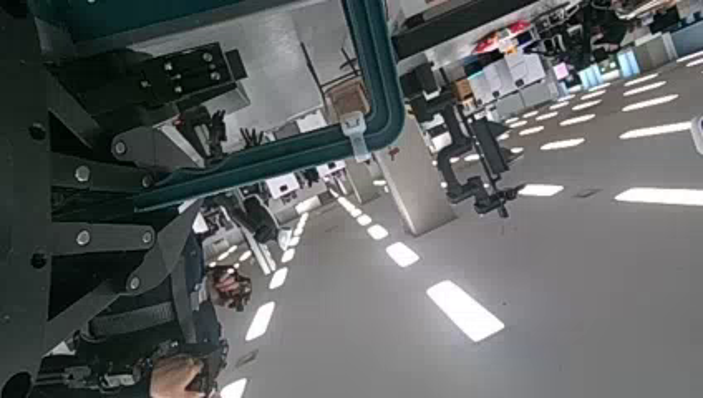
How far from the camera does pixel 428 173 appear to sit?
563.5cm

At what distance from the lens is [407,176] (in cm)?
561.1

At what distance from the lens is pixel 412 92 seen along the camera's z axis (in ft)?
5.666

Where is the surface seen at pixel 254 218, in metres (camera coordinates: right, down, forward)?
(-0.678, 0.101, 2.459)

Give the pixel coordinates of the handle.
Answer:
(378,100)

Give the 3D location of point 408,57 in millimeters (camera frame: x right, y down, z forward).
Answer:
(211, -564, 1383)

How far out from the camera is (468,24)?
1.389 m

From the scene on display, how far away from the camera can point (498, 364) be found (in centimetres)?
253.2

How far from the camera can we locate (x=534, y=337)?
8.555 ft

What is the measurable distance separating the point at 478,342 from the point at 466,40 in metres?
2.273

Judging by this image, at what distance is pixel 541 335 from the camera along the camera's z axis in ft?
8.501

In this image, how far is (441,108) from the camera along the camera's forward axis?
178.5 centimetres
